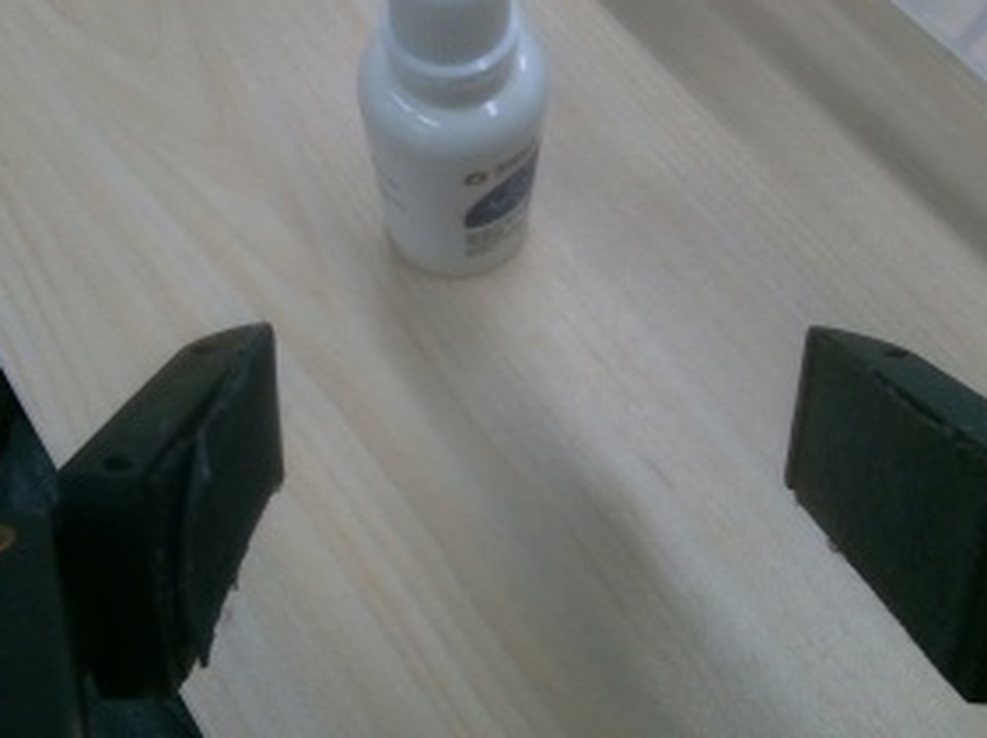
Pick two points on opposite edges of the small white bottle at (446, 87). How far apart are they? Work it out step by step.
Actual span ≈ 2.9 cm
Opposite edges: (358, 87), (544, 87)
Span in the image = 544 - 358 = 186 px
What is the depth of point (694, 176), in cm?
16.9
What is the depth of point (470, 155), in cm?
11.7
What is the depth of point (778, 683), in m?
0.134
